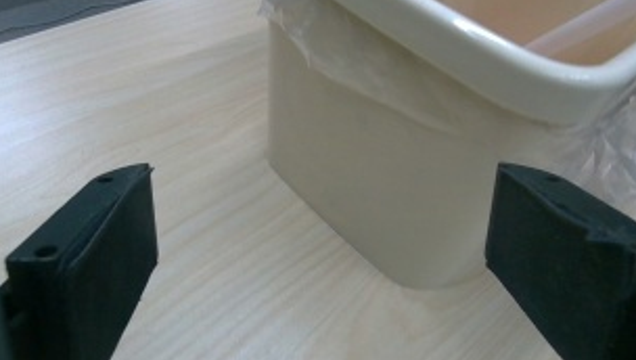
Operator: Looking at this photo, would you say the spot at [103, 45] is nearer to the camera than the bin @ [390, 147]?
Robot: no
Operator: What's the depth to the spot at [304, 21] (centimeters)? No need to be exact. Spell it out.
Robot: eighteen centimetres
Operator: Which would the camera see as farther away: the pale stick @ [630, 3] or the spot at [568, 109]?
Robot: the pale stick @ [630, 3]
